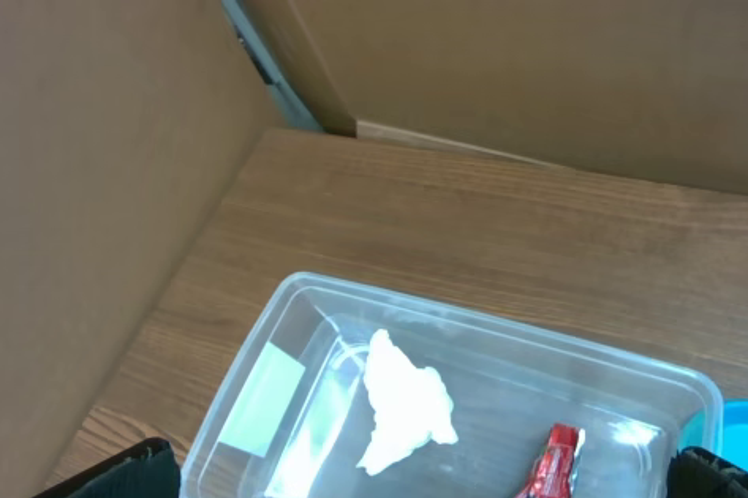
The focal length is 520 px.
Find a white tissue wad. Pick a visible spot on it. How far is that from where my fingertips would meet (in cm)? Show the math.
Where the fingertips would meet: at (419, 468), depth ≈ 9.5 cm
White tissue wad: at (408, 396), depth ≈ 39.3 cm
Ahead = object depth − fingertip depth = 39.3 − 9.5 = 29.8 cm
Right of the fingertips ≈ -1.2 cm
Down from the fingertips ≈ 5.0 cm
Distance = √(ahead² + right² + down²) = √(29.8² + (-1.2)² + 5.0²) = 30.2 cm
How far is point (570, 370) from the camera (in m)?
0.369
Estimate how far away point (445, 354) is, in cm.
44.4
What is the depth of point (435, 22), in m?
0.464
